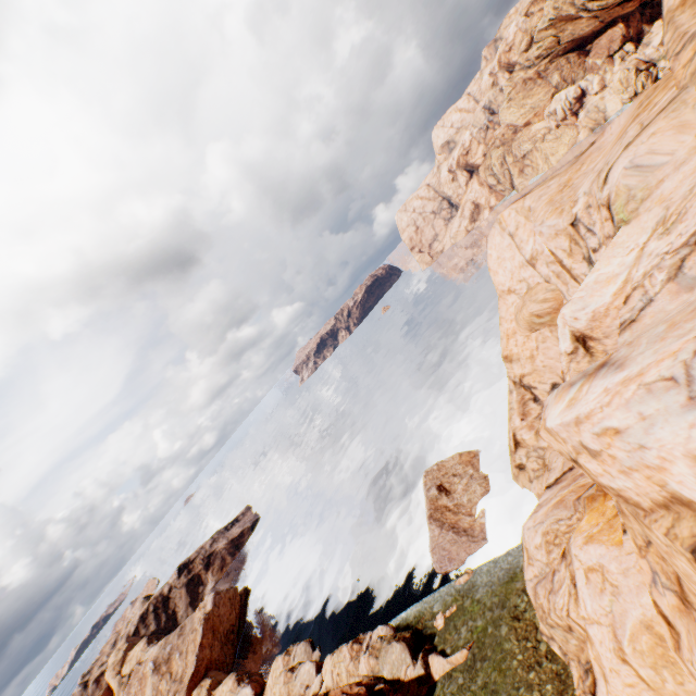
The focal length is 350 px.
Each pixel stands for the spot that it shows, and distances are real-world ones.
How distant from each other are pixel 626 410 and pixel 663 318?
534cm

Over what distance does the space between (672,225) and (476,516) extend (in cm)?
3188

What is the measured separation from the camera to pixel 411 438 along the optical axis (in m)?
58.2

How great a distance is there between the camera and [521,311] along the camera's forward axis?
29.8 meters

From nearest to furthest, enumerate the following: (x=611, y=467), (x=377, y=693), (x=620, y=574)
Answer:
1. (x=611, y=467)
2. (x=620, y=574)
3. (x=377, y=693)

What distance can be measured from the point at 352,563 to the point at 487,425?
2584 cm

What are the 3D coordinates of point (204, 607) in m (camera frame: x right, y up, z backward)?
(-23.87, -43.30, -58.09)

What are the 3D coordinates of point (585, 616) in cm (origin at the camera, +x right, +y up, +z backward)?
(1050, -1185, -1538)

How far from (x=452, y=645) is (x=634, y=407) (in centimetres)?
2870

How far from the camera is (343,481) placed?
6856cm

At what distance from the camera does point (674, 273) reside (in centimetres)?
1096

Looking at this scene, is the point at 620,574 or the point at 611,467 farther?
the point at 620,574

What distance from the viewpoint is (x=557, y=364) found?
30.1m

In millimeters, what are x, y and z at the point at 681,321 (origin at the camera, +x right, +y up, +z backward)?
(6753, 540, -7051)

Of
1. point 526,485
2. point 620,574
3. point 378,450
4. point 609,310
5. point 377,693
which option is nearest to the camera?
point 609,310

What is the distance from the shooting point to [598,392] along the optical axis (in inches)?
302

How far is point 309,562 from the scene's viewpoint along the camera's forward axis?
186 feet

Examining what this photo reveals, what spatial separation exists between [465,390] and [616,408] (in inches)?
1971

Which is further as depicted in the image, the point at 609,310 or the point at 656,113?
the point at 656,113

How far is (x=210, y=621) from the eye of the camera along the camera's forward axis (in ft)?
180

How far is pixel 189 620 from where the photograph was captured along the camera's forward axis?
6066 centimetres

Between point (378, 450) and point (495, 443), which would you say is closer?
point (495, 443)

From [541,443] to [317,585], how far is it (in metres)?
38.6
